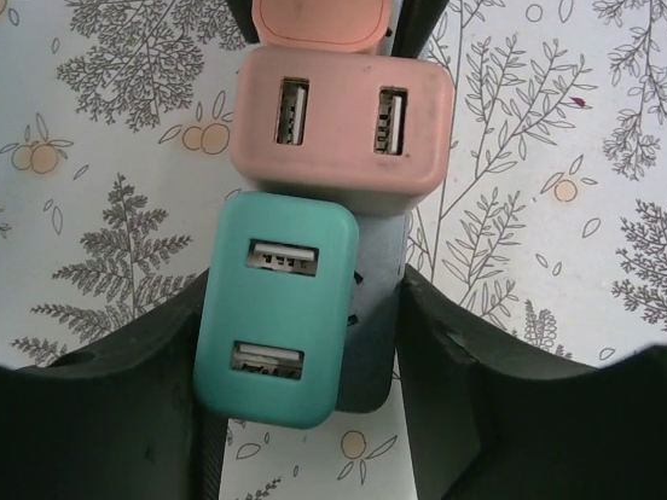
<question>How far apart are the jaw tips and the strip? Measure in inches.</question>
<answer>around 1.3 inches</answer>
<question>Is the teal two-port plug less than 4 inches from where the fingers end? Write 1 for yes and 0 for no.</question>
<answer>1</answer>
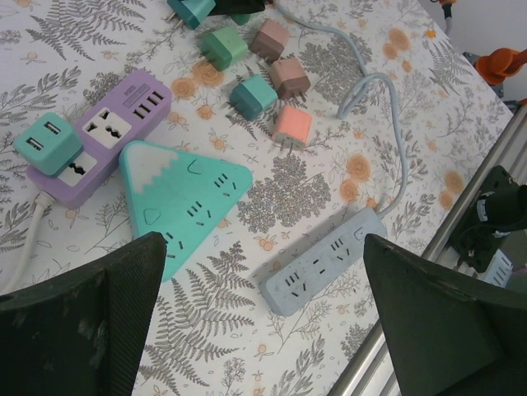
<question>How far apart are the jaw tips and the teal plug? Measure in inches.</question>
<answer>around 8.2 inches</answer>
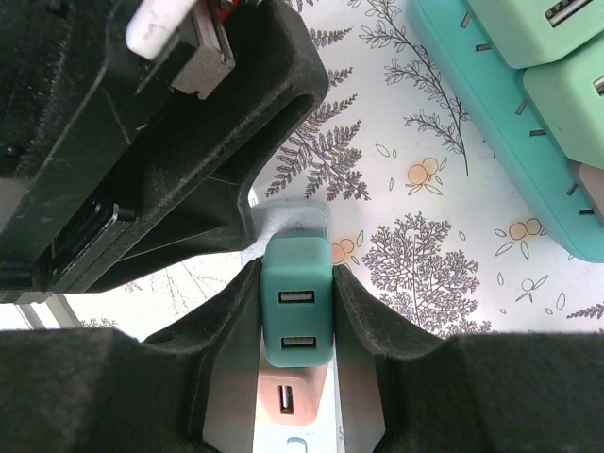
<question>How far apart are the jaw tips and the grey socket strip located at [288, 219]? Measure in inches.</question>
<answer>around 1.2 inches</answer>
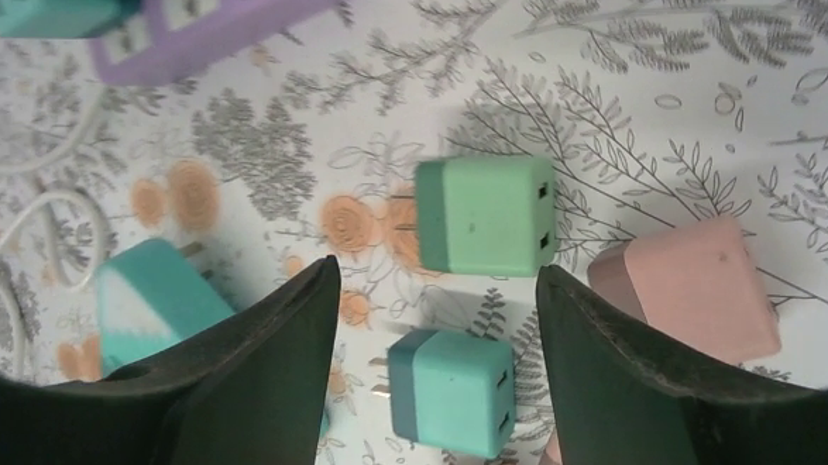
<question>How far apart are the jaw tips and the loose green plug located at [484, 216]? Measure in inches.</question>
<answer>around 1.8 inches</answer>
